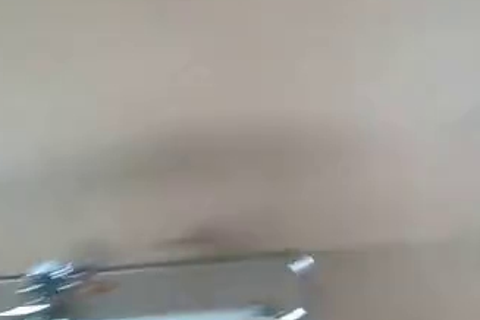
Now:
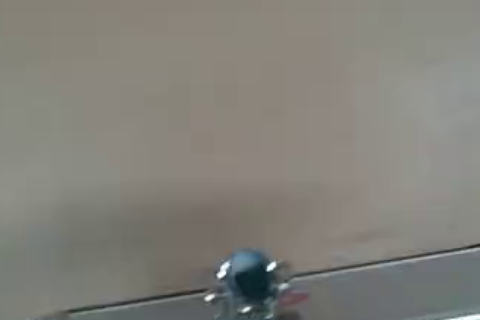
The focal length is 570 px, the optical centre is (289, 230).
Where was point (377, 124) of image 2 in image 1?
[128, 181]
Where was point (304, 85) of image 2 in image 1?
[77, 147]
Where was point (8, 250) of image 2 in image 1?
out of view
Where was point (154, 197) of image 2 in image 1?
out of view
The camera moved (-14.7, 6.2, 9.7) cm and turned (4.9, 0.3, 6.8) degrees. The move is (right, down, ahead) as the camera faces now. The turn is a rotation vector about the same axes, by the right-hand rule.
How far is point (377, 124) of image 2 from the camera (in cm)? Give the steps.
Same point in image 1: (128, 181)
Lens distortion: small
With the camera's turn undone = (128, 181) rotated by (-4.9, -0.3, -6.8) degrees = (123, 249)
Disparity in x = 123 − 377 = -254 px
Pixels from centre = 123 − 289 = -166 px
Depth = (focal length × move right − pixels from centre × move ahead) ÷ disparity = (570 × (-14.7) − (-166) × 9.7) ÷ (-254) = (-8379 − (-1610.2)) ÷ (-254) = -6768.8 ÷ (-254) = 26.6 cm
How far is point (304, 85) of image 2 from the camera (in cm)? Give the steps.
Same point in image 1: (77, 147)
Lens distortion: small
With the camera's turn undone = (77, 147) rotated by (-4.9, -0.3, -6.8) degrees = (70, 222)
Disparity in x = 70 − 304 = -234 px
Pixels from centre = 70 − 289 = -219 px
Depth = (focal length × move right − pixels from centre × move ahead) ÷ disparity = (570 × (-14.7) − (-219) × 9.7) ÷ (-234) = (-8379 − (-2124.3)) ÷ (-234) = -6254.7 ÷ (-234) = 26.7 cm
